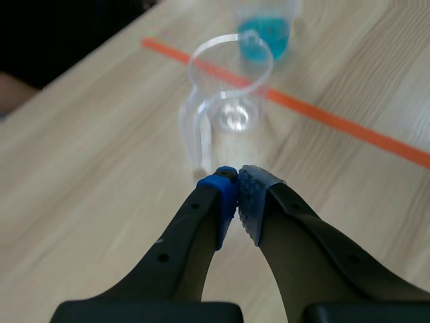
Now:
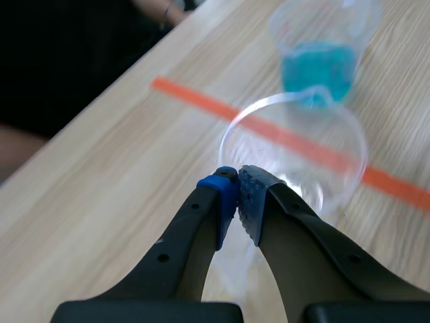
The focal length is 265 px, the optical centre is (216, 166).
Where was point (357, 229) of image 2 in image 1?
[277, 131]
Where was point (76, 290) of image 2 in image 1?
[82, 172]
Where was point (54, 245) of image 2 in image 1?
[64, 147]
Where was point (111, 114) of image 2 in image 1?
[108, 62]
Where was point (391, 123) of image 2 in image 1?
[309, 72]
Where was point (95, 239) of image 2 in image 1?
[96, 142]
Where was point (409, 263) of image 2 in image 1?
[304, 147]
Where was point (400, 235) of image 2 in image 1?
[302, 133]
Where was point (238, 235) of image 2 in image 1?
[199, 136]
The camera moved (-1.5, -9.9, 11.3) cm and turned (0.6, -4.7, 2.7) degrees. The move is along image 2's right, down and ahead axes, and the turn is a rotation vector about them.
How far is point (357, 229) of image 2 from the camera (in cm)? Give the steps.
Match in image 1: (277, 131)
Lens distortion: small
With the camera's turn undone = (277, 131) rotated by (-0.6, 4.7, -2.7) degrees = (299, 130)
Disparity in y = 130 - 229 = -99 px
Pixels from centre = 130 - 166 = -36 px
Depth = (focal length * move down - pixels from centre * move ahead) / disparity = (265 * (-9.9) - (-36) * 11.3) / (-99) = (-2623.5 - (-406.8)) / (-99) = -2216.7 / (-99) = 22.4 cm
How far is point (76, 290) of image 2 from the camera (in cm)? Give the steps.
Match in image 1: (82, 172)
Lens distortion: small
With the camera's turn undone = (82, 172) rotated by (-0.6, 4.7, -2.7) degrees = (109, 180)
Disparity in y = 180 - 290 = -110 px
Pixels from centre = 180 - 166 = 14 px
Depth = (focal length * move down - pixels from centre * move ahead) / disparity = (265 * (-9.9) - 14 * 11.3) / (-110) = (-2623.5 - 158.2) / (-110) = -2781.7 / (-110) = 25.3 cm
